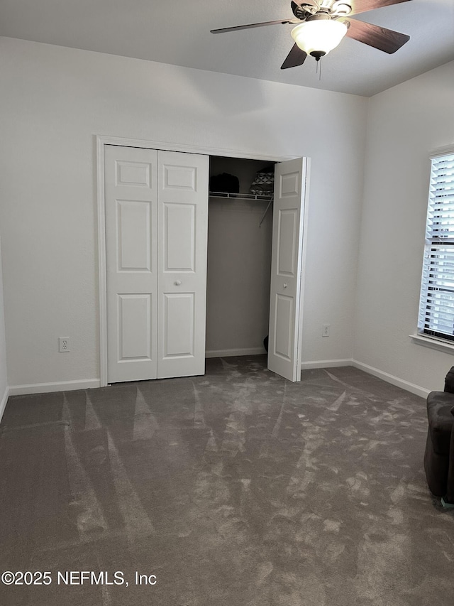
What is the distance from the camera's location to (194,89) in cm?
393

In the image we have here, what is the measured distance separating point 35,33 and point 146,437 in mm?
3030

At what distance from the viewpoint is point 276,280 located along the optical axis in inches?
175

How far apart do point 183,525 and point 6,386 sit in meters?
2.19

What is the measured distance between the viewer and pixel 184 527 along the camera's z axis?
6.79ft

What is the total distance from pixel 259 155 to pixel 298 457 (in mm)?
2790

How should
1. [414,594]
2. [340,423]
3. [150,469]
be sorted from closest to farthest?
[414,594]
[150,469]
[340,423]

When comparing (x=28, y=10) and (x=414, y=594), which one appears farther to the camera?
(x=28, y=10)

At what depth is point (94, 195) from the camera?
3.75 m

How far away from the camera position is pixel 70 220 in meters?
3.70

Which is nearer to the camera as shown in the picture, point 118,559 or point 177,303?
point 118,559

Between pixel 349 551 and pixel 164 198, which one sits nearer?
pixel 349 551

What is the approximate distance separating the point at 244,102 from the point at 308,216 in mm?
1214

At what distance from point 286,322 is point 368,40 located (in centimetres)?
245

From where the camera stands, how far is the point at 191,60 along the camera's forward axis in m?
3.71

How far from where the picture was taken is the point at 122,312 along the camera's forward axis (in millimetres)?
3986

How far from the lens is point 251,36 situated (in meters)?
3.20

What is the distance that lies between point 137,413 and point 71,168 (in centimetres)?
205

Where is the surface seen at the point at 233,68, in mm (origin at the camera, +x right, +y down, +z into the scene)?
(52, -2029, 3865)

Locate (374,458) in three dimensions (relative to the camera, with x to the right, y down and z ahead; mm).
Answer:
(914, 965, 2770)

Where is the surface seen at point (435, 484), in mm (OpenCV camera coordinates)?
(1076, 935, 2305)

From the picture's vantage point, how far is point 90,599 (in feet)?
5.45

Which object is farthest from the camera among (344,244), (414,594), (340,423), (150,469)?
(344,244)
